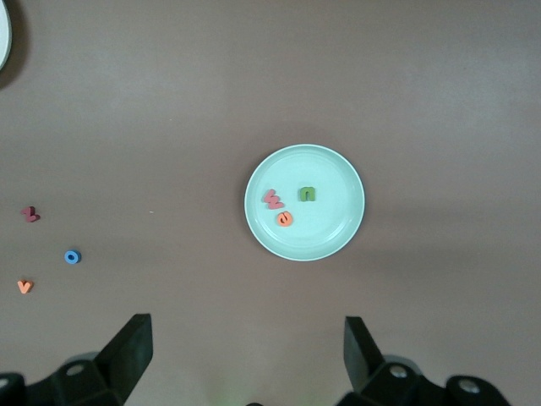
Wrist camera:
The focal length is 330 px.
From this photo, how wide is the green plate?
Around 19.8 centimetres, I'd say.
